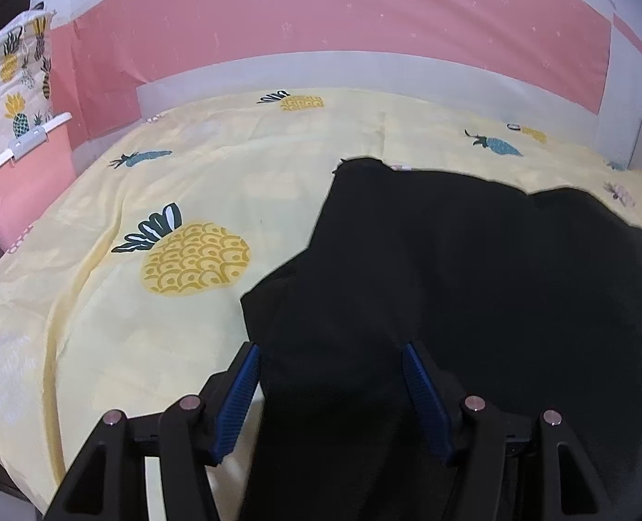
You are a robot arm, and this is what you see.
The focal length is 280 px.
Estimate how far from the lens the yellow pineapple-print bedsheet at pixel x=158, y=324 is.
18.7 cm
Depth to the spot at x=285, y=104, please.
65.1 cm
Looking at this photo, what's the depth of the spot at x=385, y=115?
60.3 cm
